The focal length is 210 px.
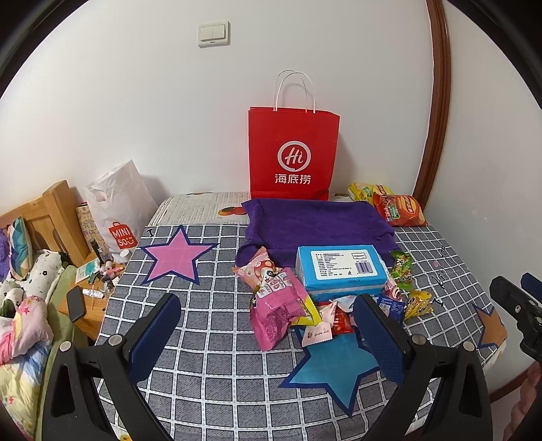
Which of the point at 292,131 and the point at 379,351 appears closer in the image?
the point at 379,351

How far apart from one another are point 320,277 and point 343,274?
4.2cm

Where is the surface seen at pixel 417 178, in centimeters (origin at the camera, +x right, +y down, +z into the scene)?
(63.0, -24.0, 68.3)

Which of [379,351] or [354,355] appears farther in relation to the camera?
[354,355]

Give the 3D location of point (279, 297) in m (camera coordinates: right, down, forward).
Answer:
(0.017, 0.086, 0.282)

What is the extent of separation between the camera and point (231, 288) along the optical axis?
0.362m

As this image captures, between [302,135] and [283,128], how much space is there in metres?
0.049

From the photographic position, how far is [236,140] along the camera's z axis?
0.569 metres

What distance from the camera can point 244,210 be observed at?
1.886 feet

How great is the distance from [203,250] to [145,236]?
0.569 ft

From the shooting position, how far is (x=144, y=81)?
16.07 inches

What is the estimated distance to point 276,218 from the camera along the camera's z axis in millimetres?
532

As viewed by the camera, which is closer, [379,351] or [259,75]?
[379,351]

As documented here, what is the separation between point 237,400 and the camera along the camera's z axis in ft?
0.676

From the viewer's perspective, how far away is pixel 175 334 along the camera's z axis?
0.279 metres

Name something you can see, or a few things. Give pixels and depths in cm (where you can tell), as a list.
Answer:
- phone [75,304]
- purple cloth [315,227]: 51.2 cm
- blue box [340,271]: 32.7 cm
- grey checked cloth [210,339]: 28.2 cm
- white Miniso bag [119,207]: 48.1 cm
- red paper bag [293,153]: 49.0 cm

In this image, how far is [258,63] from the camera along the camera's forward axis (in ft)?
1.403

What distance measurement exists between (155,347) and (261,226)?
41.3cm
